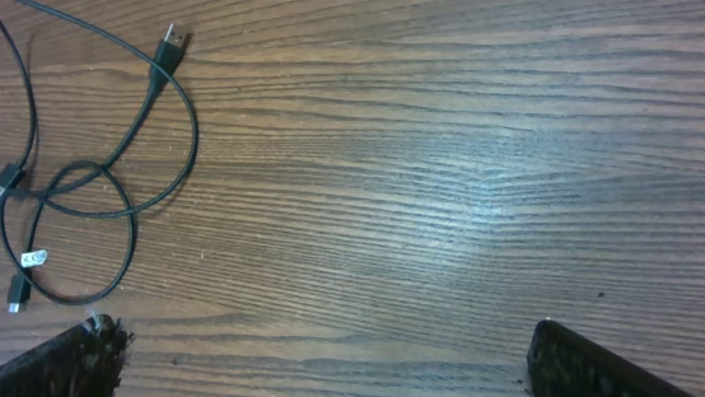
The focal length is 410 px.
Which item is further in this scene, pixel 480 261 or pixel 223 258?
pixel 223 258

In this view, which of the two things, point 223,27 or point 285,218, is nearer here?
point 285,218

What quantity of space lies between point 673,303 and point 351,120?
6.78 inches

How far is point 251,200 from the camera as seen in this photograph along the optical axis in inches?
9.81

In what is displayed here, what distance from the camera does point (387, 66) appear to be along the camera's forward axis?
23.1 centimetres

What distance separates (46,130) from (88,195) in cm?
7.4

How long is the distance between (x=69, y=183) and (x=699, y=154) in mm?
379

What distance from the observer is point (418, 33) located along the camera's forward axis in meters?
0.228

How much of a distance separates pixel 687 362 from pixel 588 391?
5.73 inches

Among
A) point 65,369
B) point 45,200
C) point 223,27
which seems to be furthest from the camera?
point 45,200

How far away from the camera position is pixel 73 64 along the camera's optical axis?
308 mm

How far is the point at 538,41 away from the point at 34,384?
0.232 m

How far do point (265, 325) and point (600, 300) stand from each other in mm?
171

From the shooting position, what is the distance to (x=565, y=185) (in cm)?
20.0

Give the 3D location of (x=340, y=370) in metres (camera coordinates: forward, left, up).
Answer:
(0.224, 0.007, -0.093)

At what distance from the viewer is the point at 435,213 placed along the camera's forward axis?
216mm

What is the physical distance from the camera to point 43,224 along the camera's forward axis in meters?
0.301

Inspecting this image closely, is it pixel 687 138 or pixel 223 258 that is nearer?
pixel 687 138

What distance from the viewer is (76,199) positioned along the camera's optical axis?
293 mm

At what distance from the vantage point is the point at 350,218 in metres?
0.230

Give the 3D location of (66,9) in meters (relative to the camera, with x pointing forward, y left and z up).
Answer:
(0.316, 0.231, 0.153)

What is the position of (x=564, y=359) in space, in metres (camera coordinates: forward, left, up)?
(0.085, -0.042, -0.032)

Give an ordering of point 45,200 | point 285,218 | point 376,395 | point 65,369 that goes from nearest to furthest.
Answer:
point 65,369
point 376,395
point 285,218
point 45,200
